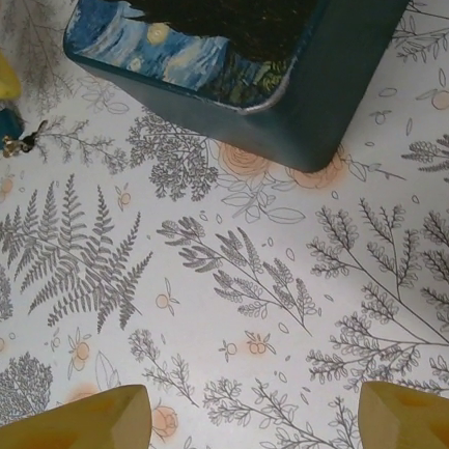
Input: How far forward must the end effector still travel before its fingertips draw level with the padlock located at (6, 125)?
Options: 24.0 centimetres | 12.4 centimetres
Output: 24.0 centimetres
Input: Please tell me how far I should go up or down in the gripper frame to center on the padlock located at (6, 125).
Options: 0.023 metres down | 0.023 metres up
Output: 0.023 metres up
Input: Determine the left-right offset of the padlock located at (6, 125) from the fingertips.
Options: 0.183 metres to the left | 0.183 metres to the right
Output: 0.183 metres to the left
